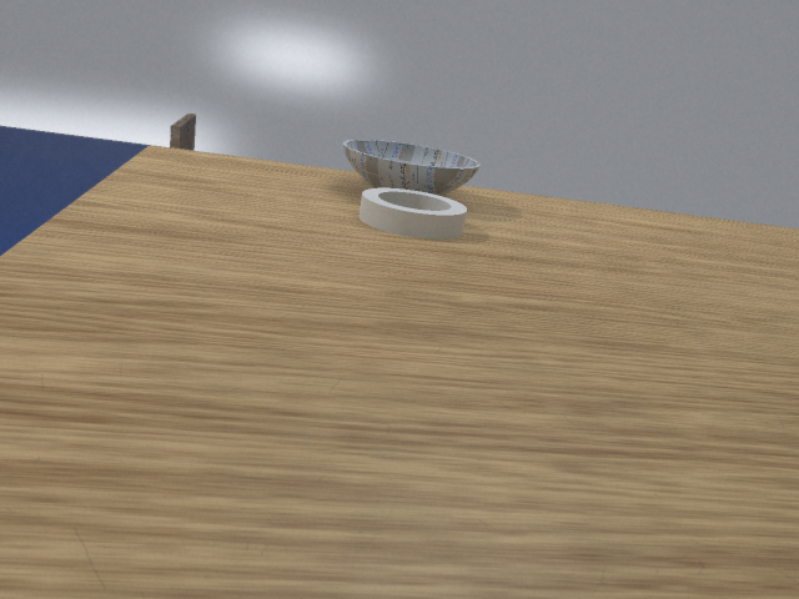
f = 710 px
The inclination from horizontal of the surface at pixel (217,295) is 0 degrees.
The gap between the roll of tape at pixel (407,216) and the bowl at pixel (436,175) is 0.7 inches.
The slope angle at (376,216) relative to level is 90 degrees.
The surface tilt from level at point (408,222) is 90 degrees.
